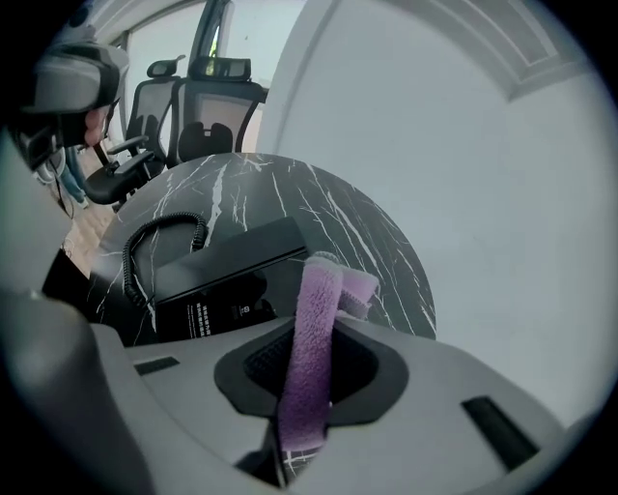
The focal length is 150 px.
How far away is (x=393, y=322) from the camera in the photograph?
251 millimetres

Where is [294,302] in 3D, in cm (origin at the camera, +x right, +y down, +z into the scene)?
(-1.7, 5.1, 12.9)

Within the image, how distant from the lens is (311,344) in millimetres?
80

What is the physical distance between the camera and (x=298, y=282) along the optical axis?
0.131 metres

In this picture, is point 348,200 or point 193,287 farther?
point 348,200

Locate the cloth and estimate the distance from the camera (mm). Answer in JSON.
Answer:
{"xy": [311, 368], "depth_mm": 75}

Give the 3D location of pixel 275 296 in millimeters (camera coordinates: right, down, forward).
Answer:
(-33, 45, 126)

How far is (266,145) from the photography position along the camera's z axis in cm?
70.5

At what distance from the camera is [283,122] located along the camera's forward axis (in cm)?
62.1

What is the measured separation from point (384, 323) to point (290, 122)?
2.994ft

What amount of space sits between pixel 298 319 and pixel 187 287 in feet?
0.424

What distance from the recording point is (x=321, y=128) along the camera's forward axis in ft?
2.017

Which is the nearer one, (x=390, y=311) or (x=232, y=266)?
(x=232, y=266)

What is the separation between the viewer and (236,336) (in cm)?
6.7

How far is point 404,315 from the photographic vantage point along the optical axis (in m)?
0.270

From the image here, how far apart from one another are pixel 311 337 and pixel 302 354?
1.2 centimetres

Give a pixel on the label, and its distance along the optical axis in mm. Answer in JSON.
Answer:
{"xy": [224, 310], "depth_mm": 118}

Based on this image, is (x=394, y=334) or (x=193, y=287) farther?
(x=193, y=287)

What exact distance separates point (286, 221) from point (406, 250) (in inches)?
16.84
